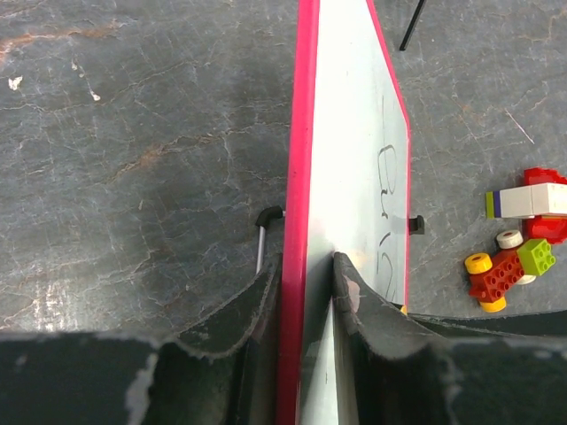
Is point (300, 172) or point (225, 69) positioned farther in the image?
point (225, 69)

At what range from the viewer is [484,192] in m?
0.446

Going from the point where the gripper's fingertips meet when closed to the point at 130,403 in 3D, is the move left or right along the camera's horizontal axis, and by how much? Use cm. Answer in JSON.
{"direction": "left", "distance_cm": 2.3}

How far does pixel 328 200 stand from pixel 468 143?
1.243 feet

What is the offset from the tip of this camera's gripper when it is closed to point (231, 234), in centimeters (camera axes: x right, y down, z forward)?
(-5.2, -0.1, 17.1)

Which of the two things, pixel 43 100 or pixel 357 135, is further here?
pixel 43 100

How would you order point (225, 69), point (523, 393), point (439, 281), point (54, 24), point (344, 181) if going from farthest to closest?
point (439, 281) > point (225, 69) > point (54, 24) > point (344, 181) > point (523, 393)

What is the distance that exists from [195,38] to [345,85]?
216 mm

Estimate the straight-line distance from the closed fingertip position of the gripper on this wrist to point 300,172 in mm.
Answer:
45

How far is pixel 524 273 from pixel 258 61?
0.368 meters

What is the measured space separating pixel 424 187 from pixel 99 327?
1.084ft

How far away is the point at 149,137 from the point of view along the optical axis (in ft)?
0.991

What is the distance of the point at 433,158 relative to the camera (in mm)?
418

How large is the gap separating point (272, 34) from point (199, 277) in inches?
8.90

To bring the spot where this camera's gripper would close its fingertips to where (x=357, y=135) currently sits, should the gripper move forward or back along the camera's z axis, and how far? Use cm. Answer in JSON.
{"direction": "forward", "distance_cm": 2.4}

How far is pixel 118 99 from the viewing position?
296mm

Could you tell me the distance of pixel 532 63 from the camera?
20.11 inches

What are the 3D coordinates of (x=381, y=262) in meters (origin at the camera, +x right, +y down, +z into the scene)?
(0.061, 0.031, 0.232)

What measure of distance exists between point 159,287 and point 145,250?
0.098ft

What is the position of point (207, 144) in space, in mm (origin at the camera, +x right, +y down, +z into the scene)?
(-61, -55, 319)

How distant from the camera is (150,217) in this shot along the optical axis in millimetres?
297

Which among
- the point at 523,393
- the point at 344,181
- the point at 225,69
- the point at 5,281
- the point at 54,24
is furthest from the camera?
the point at 225,69

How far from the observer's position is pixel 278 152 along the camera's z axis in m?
0.343

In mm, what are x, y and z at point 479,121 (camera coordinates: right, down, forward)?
(243, -113, 455)

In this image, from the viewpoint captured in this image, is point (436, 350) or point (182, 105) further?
point (182, 105)

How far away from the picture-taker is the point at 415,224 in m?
0.370

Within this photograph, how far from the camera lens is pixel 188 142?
313mm
